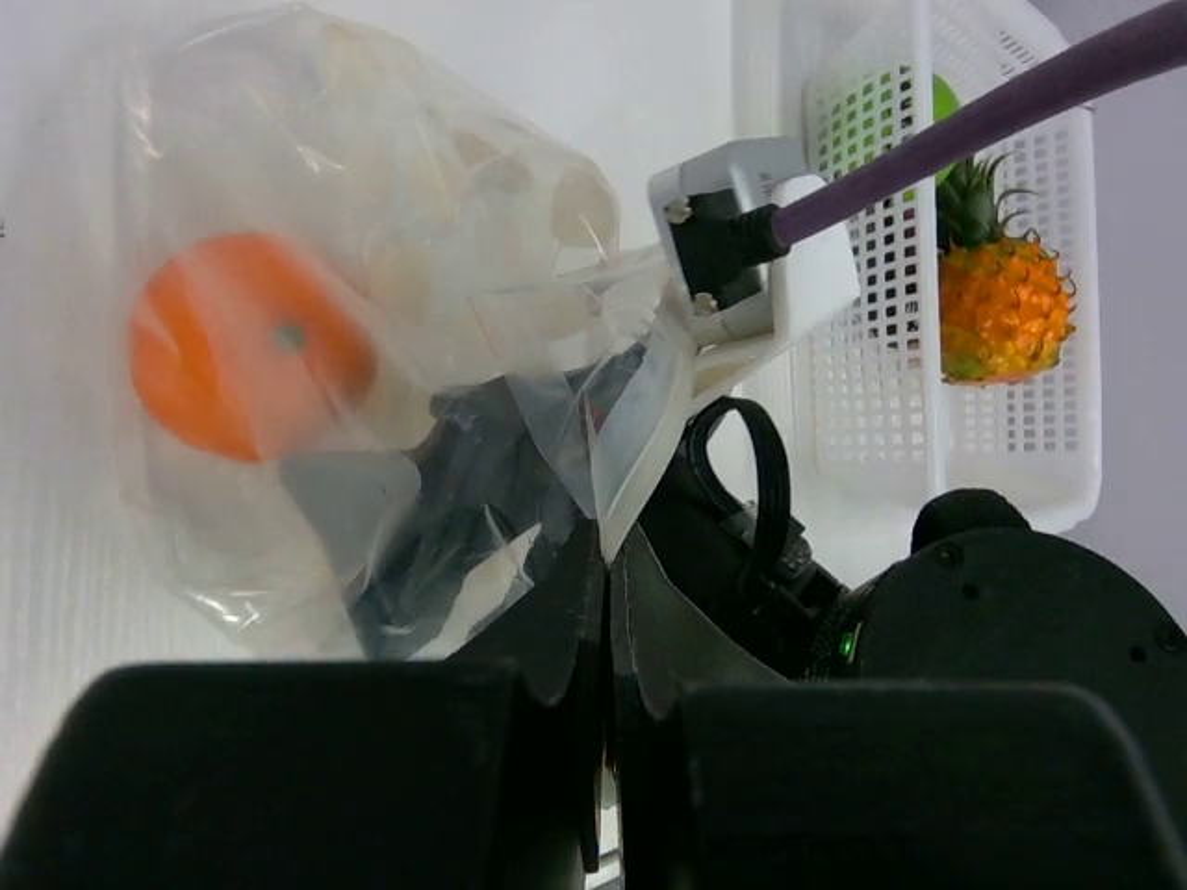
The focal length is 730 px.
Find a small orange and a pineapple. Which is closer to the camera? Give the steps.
Small orange: at (249, 356), depth: about 25.7 cm
Pineapple: at (1008, 295), depth: about 48.7 cm
Compare the depths: 25.7 < 48.7
Closer: small orange
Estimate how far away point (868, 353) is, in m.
0.431
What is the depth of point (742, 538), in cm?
19.3
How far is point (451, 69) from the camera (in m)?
0.322
